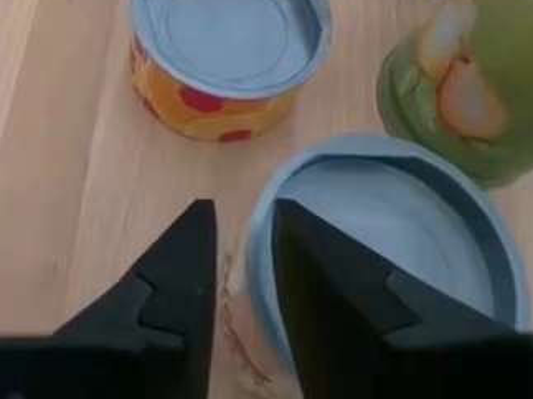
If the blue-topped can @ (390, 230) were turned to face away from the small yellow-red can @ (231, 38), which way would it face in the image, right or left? right
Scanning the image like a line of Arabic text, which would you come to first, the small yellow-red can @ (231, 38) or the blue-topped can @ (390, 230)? the blue-topped can
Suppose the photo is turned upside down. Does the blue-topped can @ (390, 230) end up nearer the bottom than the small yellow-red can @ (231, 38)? no
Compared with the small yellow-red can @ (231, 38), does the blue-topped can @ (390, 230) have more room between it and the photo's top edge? yes
